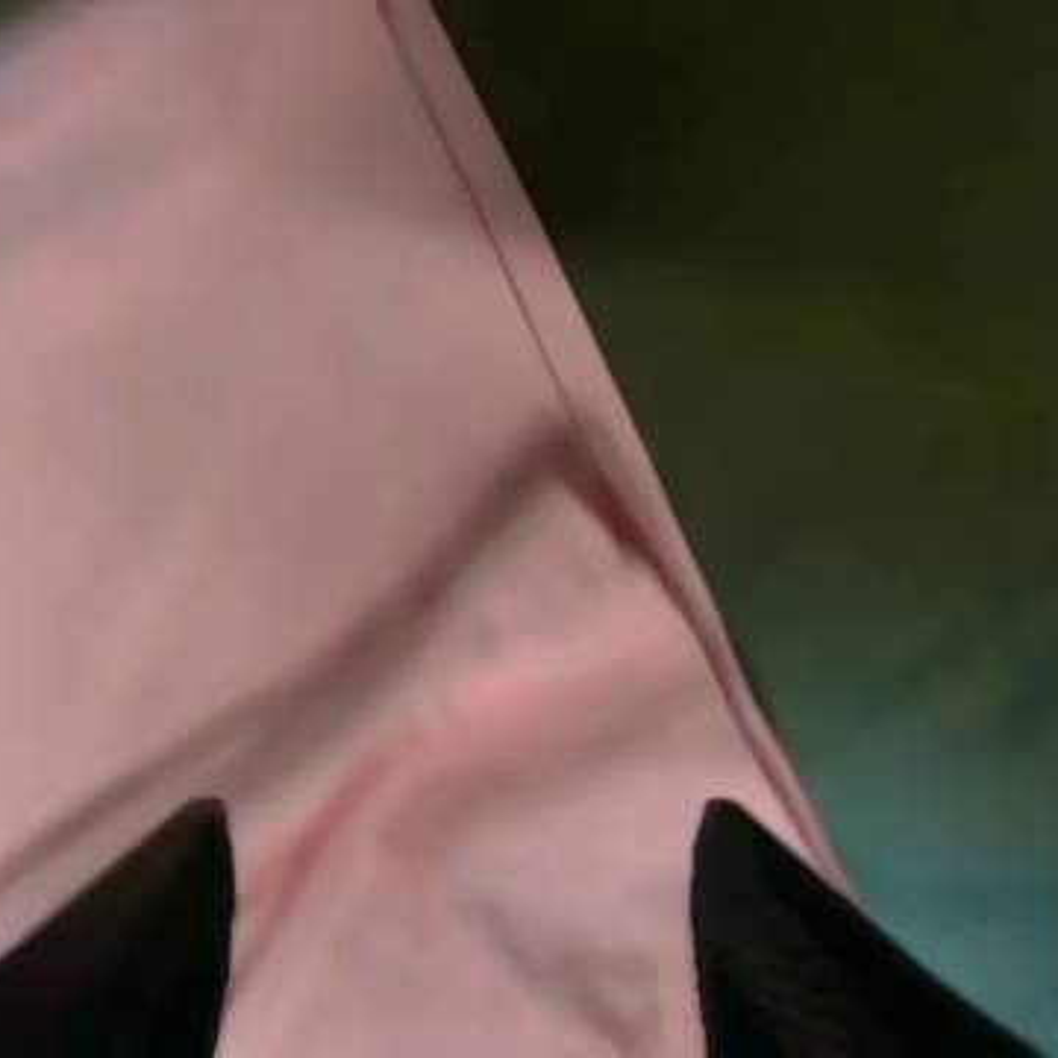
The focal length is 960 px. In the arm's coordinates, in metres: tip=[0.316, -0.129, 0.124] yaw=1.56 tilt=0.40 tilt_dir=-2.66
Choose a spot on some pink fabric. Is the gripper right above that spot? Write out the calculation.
Pink fabric: at (89, 509)
Spot straight below the gripper: (575, 626)
Offset right in the image: about -0.127 m
Offset up in the image: about 0.026 m
Image right, in the arm's axes = (cos(yaw), sin(yaw)) = (cos(1.56), sin(1.56)) = (0.011, 1.000)
Image up, in the arm's axes = (-sin(yaw), cos(yaw)) = (-1.000, 0.011)
Move = offset right * image right + offset up * image up = -0.127 * (0.011, 1.000) + 0.026 * (-1.000, 0.011) = (-0.027, -0.127) m
Goal = tip + move = (0.316, -0.129) + (-0.027, -0.127) = (0.289, -0.256) m
Distance to move = sqrt((-0.027)^2 + (-0.127)^2) = 0.130 m
Lined up (within 0.02 m)? 0.130 >= 0.02, so no
